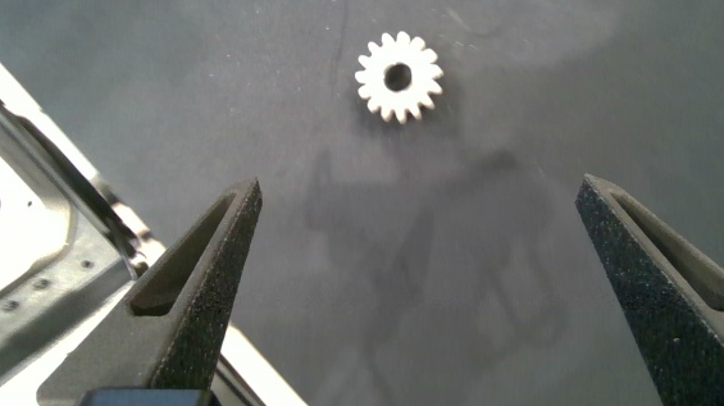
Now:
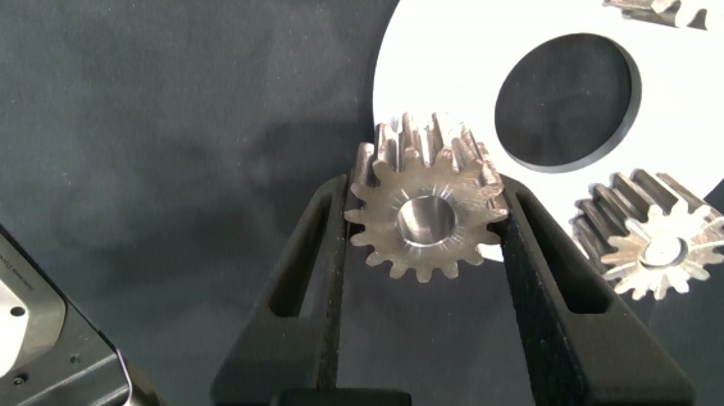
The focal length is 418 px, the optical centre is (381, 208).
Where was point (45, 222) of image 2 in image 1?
[6, 28]
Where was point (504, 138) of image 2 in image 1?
out of view
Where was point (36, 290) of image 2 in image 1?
[46, 188]
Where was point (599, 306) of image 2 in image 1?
on the gripper
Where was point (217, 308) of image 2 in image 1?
[144, 71]
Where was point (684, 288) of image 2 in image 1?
out of view
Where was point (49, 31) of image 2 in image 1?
out of view
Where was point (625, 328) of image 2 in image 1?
on the gripper
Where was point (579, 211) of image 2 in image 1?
out of view
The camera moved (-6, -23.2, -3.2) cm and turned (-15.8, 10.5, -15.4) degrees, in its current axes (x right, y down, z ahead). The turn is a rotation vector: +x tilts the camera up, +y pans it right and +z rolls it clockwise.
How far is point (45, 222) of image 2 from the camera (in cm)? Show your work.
Match in image 1: (6, 28)
Lens distortion: small
With the camera's turn undone = (6, 28) rotated by (15.8, -10.5, 15.4) degrees = (-178, -373)
Parallax in y = -373 - 222 = -595 px
Pixels from centre = -373 - 208 = -581 px
Depth = (focal length * move down - pixels from centre * move ahead) / parallax = (418 * (-23.2) - (-581) * (-3.2)) / (-595) = (-9697.6 - 1859.2) / (-595) = -11556.8 / (-595) = 19.4 cm
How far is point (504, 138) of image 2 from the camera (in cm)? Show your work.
Match in image 1: out of view, so can't triangulate
Depth: about 16.2 cm
